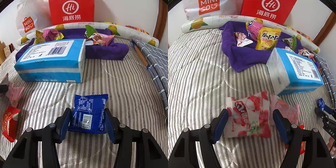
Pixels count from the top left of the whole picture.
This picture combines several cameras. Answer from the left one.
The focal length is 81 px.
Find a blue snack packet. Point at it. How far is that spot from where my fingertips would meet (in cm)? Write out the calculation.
Where the fingertips would meet: pixel (87, 111), depth ≈ 12.9 cm
Blue snack packet: pixel (89, 112), depth ≈ 10.6 cm
Ahead = object depth − fingertip depth = 10.6 − 12.9 = -2.3 cm
Right of the fingertips ≈ 0.2 cm
Down from the fingertips ≈ -0.5 cm
Total distance = √(ahead² + right² + down²) = √((-2.3)² + 0.2² + (-0.5)²) = 2.4 cm
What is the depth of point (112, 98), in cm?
14.1
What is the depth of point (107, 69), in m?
0.18
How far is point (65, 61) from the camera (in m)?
0.12
